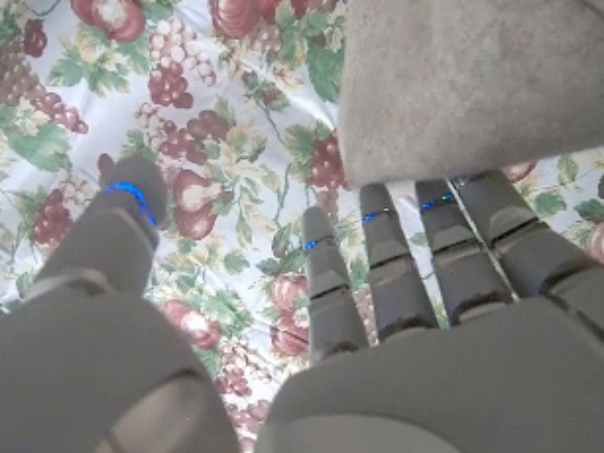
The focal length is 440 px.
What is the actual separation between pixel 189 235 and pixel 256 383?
0.243 metres

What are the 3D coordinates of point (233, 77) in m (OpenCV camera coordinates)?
(-0.092, -0.179, 0.574)

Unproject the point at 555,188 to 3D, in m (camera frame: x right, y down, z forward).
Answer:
(0.326, -0.045, 0.575)

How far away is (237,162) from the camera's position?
59.0cm

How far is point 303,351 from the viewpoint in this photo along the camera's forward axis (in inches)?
26.05

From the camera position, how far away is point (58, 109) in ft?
1.907

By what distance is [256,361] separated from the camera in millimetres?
673

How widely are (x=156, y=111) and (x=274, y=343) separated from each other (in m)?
0.354

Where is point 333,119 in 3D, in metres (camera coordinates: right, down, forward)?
(0.040, -0.127, 0.567)

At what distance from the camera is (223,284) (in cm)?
63.5

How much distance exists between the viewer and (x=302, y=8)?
539mm

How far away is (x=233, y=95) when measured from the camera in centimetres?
57.7

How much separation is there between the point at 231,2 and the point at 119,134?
0.227 metres

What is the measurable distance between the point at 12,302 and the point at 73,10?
0.433 metres

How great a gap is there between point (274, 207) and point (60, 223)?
32.4 cm

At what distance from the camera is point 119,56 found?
555mm

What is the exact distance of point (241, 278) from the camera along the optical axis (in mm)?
631

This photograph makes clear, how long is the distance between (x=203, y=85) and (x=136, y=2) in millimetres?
116
